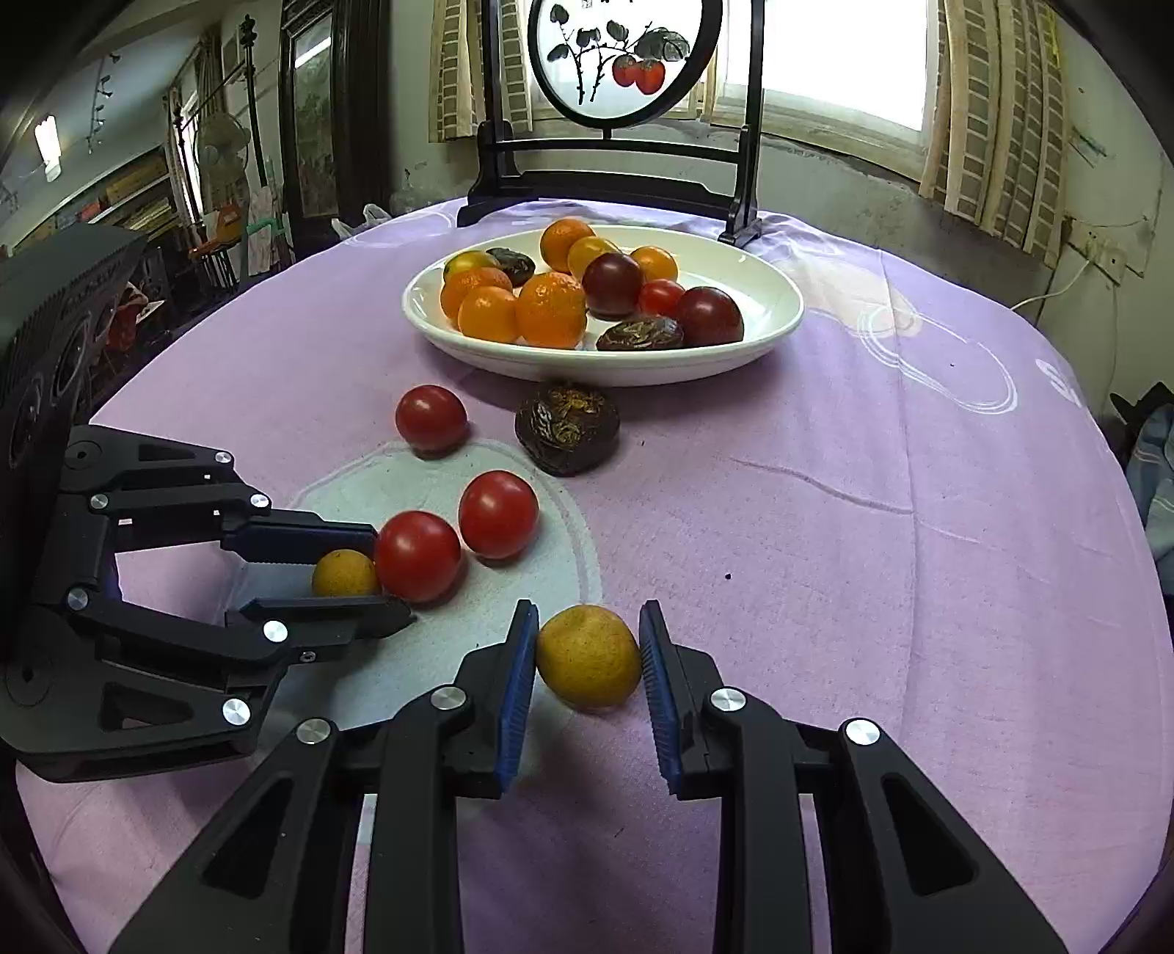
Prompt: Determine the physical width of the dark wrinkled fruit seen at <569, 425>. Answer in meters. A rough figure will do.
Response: 0.04 m

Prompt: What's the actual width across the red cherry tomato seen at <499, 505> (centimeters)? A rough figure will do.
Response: 3 cm

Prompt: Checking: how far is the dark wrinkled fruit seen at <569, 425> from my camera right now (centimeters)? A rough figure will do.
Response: 18 cm

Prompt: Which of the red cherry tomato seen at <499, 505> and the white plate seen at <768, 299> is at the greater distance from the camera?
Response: The white plate

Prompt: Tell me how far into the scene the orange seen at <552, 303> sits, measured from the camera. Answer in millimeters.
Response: 209 mm

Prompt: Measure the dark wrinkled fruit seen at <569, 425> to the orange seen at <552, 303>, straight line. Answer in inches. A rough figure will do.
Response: 3 in

